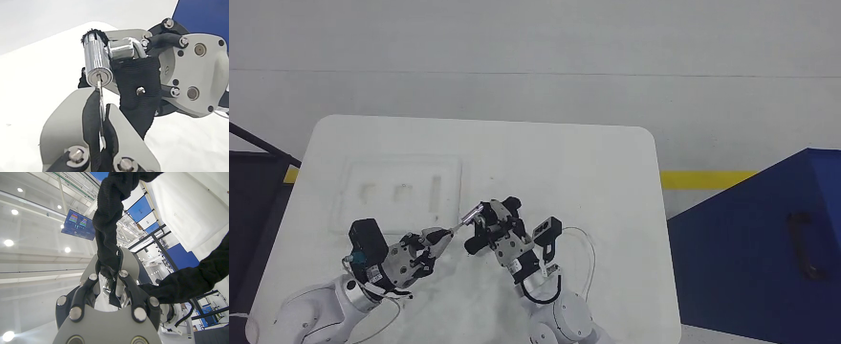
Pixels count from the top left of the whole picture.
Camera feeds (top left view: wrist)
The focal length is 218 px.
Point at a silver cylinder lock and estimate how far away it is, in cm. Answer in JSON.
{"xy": [96, 58], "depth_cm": 14.3}
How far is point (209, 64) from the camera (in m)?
0.190
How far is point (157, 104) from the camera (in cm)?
17.3
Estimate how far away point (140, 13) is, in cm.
247.1
